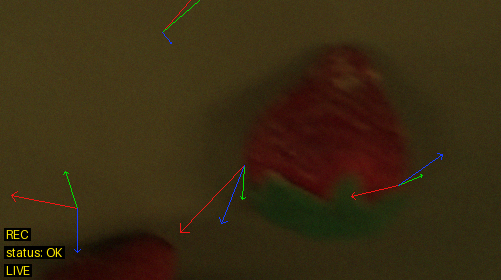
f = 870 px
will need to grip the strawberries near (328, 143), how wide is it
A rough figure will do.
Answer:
0.03 m
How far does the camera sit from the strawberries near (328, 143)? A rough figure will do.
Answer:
0.16 m
